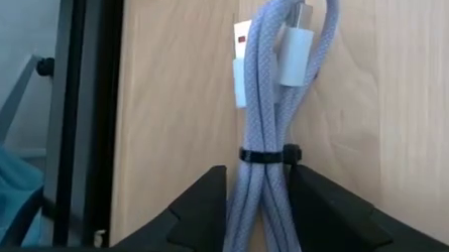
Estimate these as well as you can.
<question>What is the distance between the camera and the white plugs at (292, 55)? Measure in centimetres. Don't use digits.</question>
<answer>Ten centimetres</answer>
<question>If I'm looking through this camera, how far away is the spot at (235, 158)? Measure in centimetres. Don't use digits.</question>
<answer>Eleven centimetres</answer>
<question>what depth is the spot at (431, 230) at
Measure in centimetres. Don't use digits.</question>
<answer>Nine centimetres</answer>
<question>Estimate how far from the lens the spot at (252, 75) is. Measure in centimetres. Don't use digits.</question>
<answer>Ten centimetres</answer>
